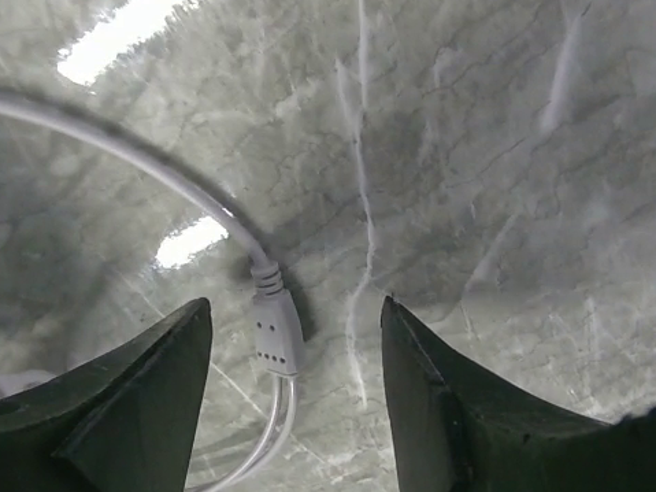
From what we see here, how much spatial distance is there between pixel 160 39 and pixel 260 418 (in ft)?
0.422

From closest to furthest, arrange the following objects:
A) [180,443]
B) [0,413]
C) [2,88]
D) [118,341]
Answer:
[0,413]
[180,443]
[2,88]
[118,341]

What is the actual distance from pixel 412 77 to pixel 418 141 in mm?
16

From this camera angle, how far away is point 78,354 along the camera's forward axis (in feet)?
0.607

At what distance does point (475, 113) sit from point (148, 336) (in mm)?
89

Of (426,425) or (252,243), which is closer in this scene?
(426,425)

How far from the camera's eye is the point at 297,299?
160mm

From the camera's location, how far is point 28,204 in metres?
0.155

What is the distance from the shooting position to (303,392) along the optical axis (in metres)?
0.180

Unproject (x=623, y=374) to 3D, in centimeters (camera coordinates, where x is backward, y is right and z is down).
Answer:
(-15.9, 8.7, 3.8)

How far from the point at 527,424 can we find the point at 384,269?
0.272ft

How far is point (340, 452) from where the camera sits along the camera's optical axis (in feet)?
0.636

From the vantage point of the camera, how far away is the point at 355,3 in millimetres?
117

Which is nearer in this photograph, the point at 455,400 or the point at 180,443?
the point at 455,400

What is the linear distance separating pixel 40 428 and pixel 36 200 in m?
0.109

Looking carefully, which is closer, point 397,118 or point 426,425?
point 426,425

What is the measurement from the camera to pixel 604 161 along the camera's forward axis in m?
0.128

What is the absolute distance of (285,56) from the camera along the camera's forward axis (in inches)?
4.90

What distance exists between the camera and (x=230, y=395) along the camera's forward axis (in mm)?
185

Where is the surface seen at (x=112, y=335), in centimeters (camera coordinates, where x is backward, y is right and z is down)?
(-17.8, -7.2, 3.0)

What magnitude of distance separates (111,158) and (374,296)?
0.270ft

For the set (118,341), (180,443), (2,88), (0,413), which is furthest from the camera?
(118,341)

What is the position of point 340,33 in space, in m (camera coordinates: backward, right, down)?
(-0.120, 0.003, -0.047)
